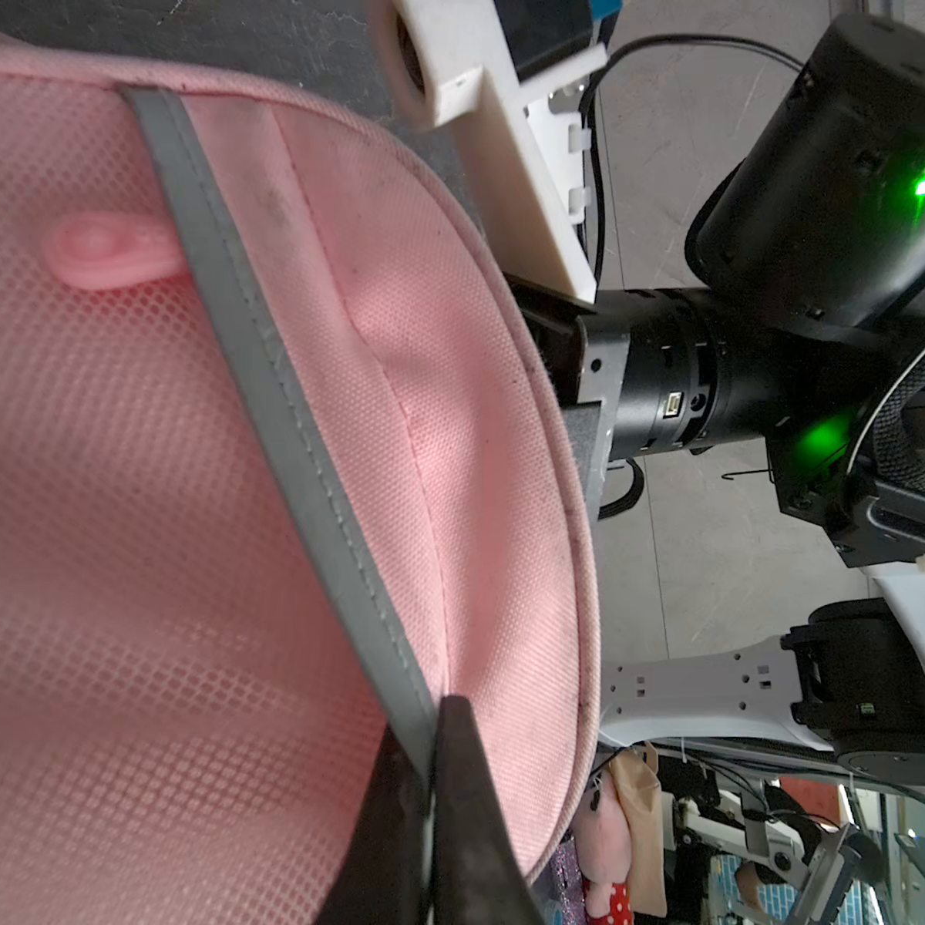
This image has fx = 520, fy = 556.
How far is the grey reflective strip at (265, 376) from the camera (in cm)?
7.7
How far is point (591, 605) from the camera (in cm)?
10.6
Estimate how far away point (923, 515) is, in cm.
16.9
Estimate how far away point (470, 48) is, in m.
0.116
